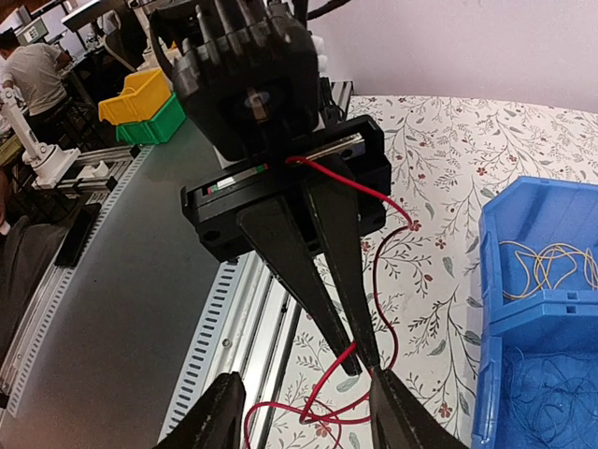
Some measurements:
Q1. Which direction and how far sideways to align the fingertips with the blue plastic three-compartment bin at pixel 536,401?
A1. Looks like 25.6 centimeters to the right.

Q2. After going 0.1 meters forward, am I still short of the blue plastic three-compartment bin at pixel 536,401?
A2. no

